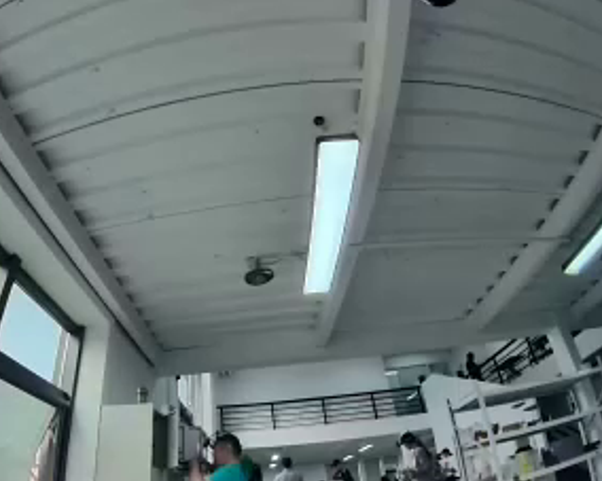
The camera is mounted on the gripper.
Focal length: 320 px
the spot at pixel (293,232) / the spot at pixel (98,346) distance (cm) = 175
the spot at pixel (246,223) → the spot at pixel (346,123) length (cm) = 88
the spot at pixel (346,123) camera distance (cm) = 190
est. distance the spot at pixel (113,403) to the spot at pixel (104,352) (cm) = 42
